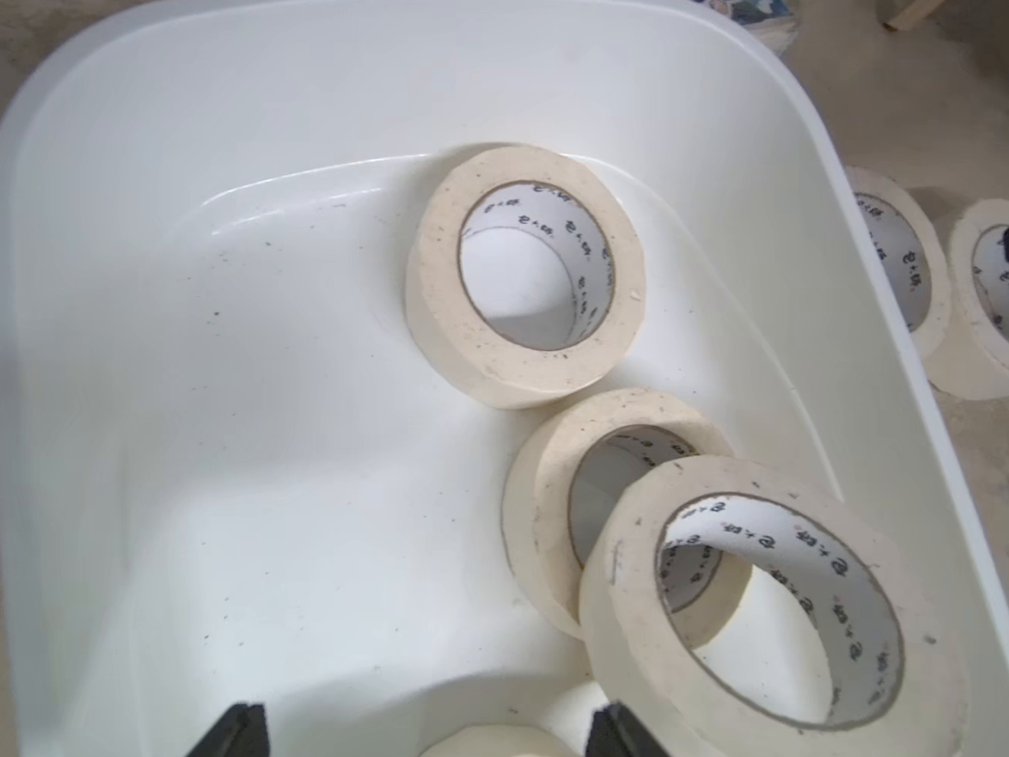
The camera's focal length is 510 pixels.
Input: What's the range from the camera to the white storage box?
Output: 22.8 cm
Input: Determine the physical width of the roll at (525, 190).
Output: 11.0 cm
